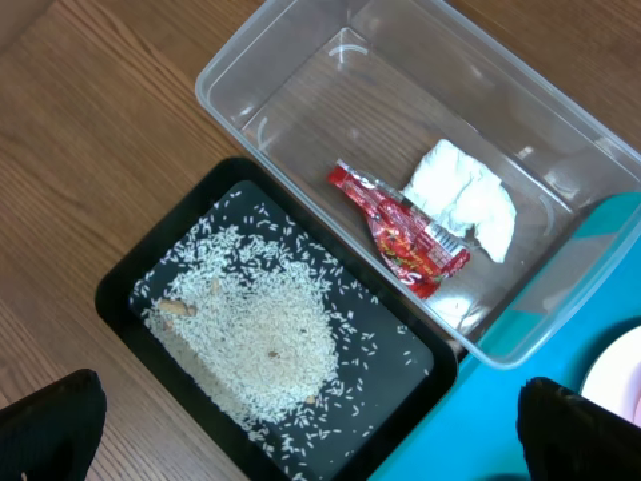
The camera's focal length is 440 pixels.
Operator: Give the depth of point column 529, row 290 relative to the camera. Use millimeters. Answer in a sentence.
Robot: The distance from the camera to point column 529, row 290 is 371 mm.
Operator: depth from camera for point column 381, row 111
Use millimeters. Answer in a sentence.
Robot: Seen from the camera, point column 381, row 111 lies at a depth of 427 mm.
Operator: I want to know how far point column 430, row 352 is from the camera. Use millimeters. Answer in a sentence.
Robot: From the viewpoint of this photo, point column 430, row 352 is 387 mm away.
